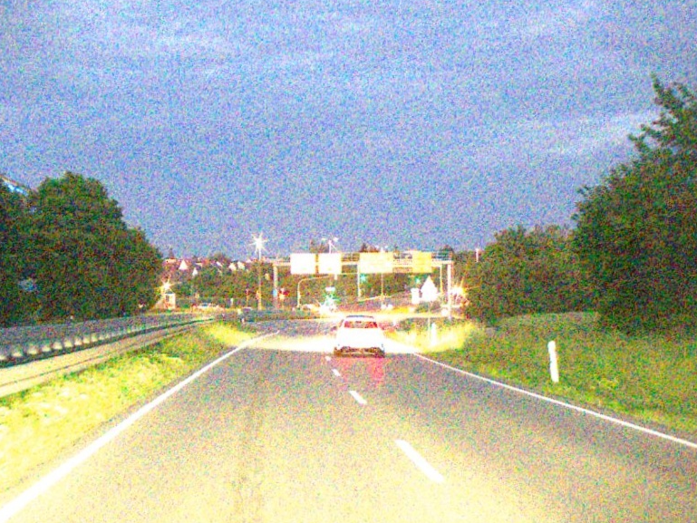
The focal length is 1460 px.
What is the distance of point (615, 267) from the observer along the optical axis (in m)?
55.8

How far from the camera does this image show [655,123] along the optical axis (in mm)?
50550

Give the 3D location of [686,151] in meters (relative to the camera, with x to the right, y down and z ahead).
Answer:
(11.33, -3.49, 49.70)

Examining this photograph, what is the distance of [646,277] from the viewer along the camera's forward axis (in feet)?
177

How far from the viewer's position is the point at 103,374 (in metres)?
22.9

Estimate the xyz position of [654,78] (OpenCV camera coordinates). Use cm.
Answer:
(1055, -600, 5108)

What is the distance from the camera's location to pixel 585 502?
39.5ft

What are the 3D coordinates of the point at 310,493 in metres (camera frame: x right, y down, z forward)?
(-0.32, 1.87, 12.37)

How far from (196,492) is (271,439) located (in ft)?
17.4

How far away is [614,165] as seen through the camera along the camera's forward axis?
60214 millimetres

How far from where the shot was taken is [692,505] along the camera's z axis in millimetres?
11967

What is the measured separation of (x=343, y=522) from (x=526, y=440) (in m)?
7.71

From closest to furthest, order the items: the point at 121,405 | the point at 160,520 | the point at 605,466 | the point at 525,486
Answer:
the point at 160,520 → the point at 525,486 → the point at 605,466 → the point at 121,405

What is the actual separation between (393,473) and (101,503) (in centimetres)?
351

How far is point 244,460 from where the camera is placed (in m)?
14.9

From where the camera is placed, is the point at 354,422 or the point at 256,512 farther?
the point at 354,422

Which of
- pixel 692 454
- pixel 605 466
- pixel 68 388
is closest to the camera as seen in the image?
pixel 605 466

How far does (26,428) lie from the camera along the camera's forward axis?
575 inches

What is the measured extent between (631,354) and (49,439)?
76.1ft

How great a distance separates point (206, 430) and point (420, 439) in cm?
282

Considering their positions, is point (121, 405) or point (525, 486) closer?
point (525, 486)

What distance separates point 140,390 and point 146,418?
4.90m

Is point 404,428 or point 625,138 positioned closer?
point 404,428
